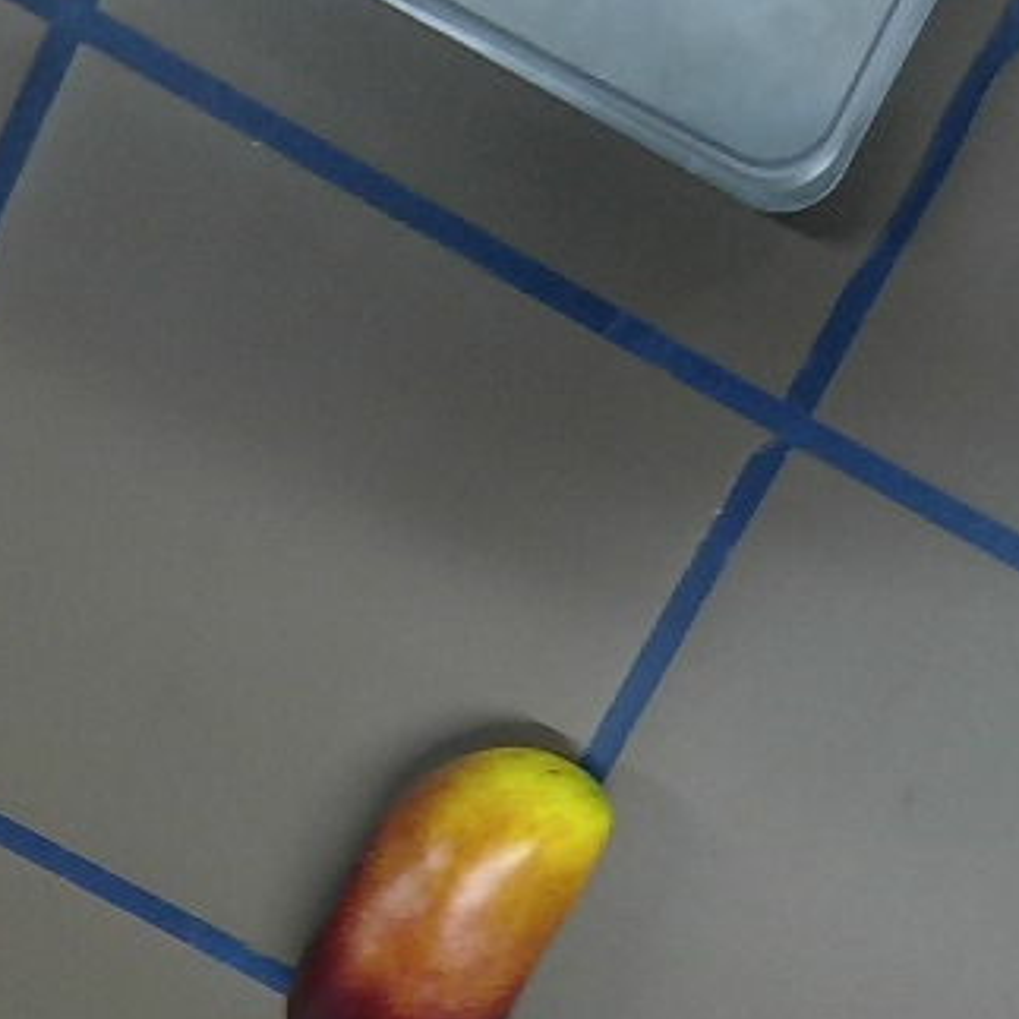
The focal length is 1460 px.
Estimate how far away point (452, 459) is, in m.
0.443
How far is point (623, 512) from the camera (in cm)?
44.4
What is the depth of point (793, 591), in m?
0.447
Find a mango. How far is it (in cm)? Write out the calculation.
Pixel: (474, 865)
Opposite edges: (357, 867), (532, 967)
Size in the image = √((532 − 357)² + (967 − 867)²) = 202 px
True size ≈ 5.8 cm
Distance = focal length × true size / size in the image = 1460 × 5.8 / 202 = 41.9 cm
